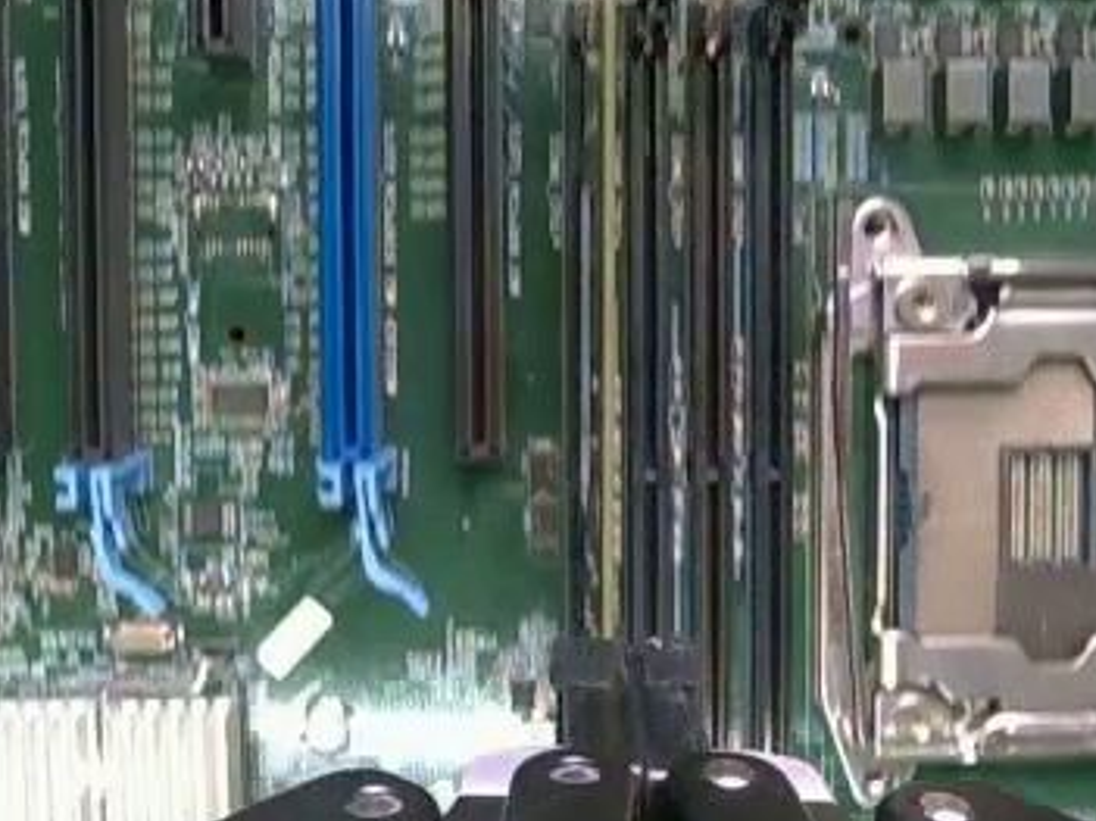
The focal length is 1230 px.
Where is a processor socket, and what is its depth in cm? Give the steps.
Location: (1056, 594)
Opposite edges: (1044, 260), (1044, 757)
Size in the image = 757 - 260 = 497 px
True size ≈ 8.3 cm
Depth = focal length × true size / size in the image = 1230 × 8.3 / 497 = 20.5 cm
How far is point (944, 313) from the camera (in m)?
0.201
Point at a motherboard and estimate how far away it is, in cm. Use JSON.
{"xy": [604, 132], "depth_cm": 20.1}
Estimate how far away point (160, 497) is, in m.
0.204
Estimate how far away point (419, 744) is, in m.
0.206
